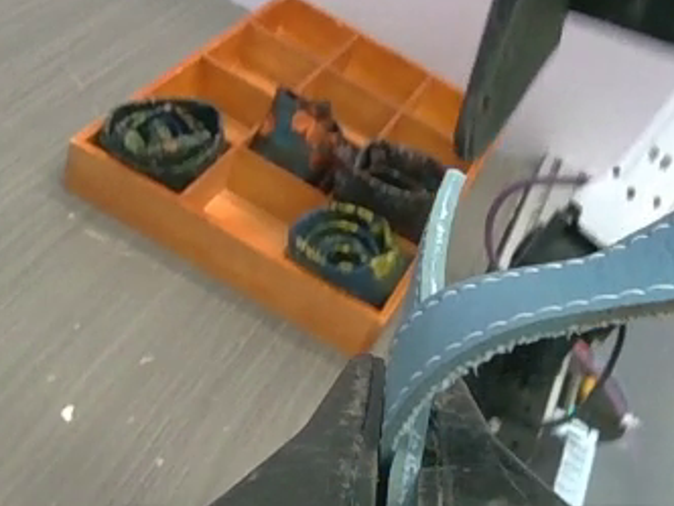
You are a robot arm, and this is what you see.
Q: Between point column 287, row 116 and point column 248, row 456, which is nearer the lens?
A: Point column 248, row 456.
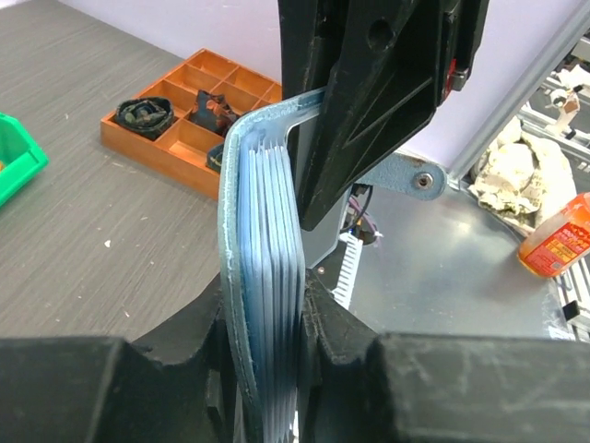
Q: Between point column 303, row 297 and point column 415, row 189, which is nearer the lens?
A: Point column 303, row 297.
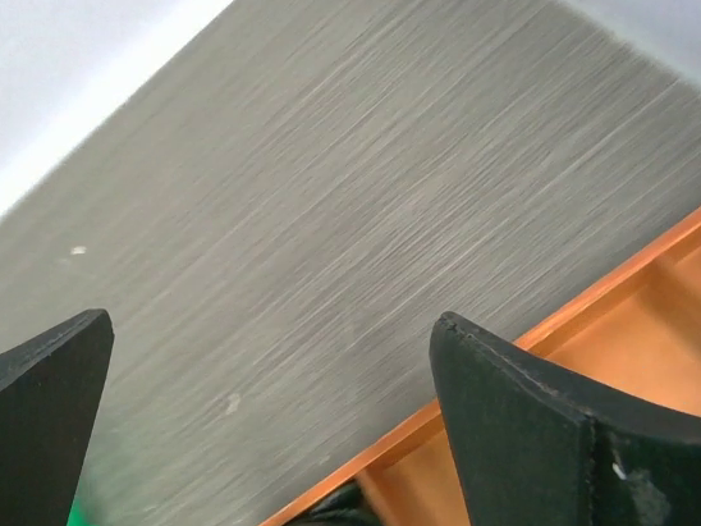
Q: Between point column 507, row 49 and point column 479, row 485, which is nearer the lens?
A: Point column 479, row 485.
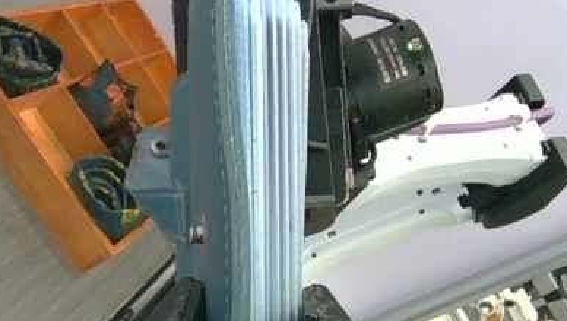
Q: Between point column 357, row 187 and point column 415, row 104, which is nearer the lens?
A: Point column 415, row 104.
